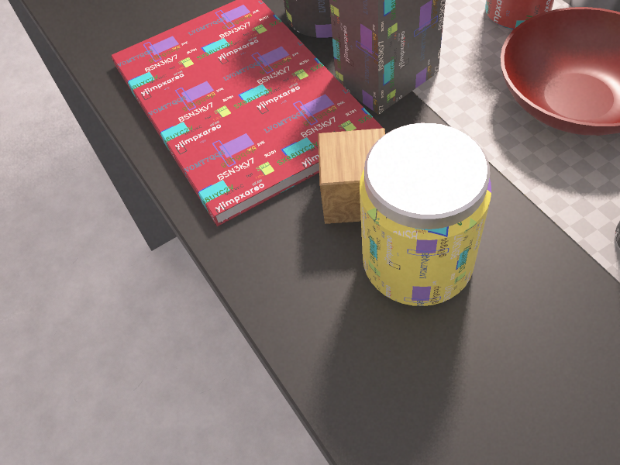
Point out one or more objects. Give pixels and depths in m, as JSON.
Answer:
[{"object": "book", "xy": [239, 104], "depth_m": 0.589}, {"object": "cube", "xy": [343, 171], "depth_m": 0.481}, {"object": "jar", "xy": [423, 211], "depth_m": 0.378}, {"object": "bowl", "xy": [567, 69], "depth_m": 0.587}]

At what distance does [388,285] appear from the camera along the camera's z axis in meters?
0.46

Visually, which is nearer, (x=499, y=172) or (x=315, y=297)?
(x=315, y=297)

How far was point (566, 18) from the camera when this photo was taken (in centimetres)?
58.1

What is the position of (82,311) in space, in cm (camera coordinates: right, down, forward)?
(-46.3, 16.0, 127.1)

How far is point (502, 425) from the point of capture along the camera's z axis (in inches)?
16.39

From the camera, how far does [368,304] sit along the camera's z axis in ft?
1.56

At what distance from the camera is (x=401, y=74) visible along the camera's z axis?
1.852 feet

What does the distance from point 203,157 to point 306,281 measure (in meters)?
0.15

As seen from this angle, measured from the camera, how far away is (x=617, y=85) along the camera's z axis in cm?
56.9

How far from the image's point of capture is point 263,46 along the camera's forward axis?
63.2cm

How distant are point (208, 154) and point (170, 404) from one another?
0.72 meters

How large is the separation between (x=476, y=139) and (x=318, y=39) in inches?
8.14

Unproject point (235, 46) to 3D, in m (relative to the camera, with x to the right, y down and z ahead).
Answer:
(-0.076, -0.189, 0.636)

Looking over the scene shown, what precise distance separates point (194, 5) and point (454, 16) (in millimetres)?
288

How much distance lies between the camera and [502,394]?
16.84 inches

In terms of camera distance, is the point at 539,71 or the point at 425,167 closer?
the point at 425,167

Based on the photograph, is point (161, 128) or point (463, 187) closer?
point (463, 187)
